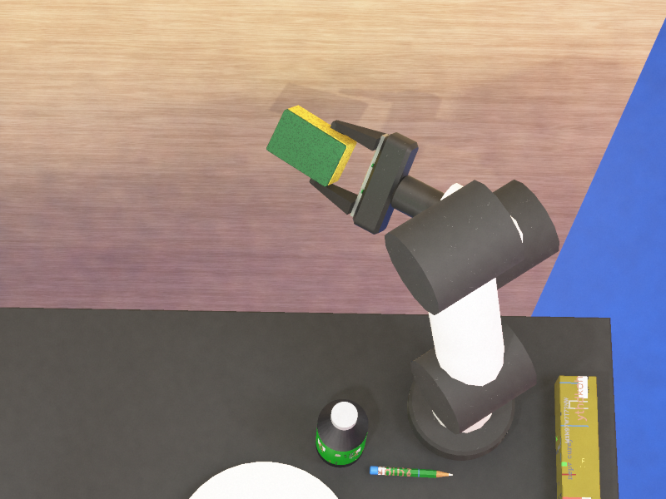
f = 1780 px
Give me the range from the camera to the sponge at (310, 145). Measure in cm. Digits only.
205
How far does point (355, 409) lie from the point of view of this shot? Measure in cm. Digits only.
201
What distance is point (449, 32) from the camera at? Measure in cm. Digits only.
200
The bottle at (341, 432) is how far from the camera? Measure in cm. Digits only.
202
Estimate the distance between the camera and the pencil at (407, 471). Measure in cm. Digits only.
212
